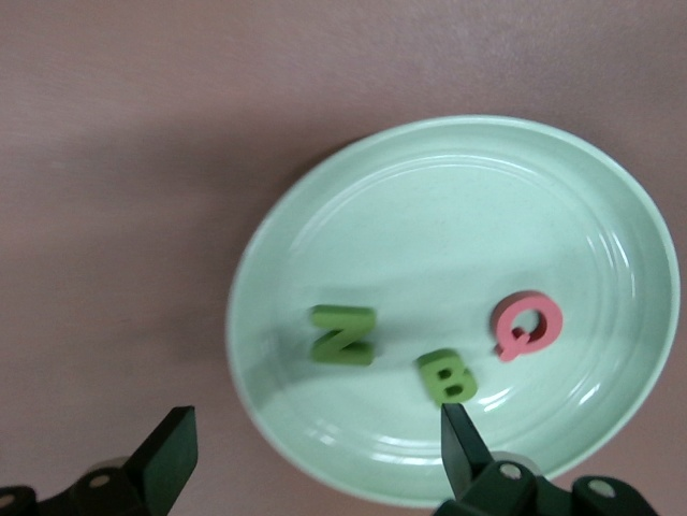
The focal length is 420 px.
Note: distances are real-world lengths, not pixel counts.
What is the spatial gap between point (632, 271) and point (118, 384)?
0.863ft

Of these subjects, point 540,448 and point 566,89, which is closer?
point 566,89

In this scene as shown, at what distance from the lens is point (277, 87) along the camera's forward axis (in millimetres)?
171

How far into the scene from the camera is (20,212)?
19.1 cm

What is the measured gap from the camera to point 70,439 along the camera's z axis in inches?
9.43

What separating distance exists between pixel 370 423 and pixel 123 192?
169 millimetres

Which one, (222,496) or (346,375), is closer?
(346,375)

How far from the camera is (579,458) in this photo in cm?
20.8

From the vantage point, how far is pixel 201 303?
20.7 cm

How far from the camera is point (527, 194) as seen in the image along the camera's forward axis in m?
0.18

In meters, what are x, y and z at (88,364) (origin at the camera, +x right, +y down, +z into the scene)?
(-0.138, 0.056, 0.221)

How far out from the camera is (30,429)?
0.778 feet

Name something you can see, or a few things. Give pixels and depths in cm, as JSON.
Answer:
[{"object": "green plate", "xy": [451, 225], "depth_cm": 18.8}]

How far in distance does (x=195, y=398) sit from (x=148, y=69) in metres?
0.17

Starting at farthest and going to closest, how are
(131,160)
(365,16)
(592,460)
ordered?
(592,460) > (131,160) > (365,16)

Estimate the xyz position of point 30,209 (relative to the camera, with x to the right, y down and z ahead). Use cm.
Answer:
(-14.6, -2.3, 19.1)

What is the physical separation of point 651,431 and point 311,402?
0.636 feet

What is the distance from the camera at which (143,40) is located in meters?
0.17
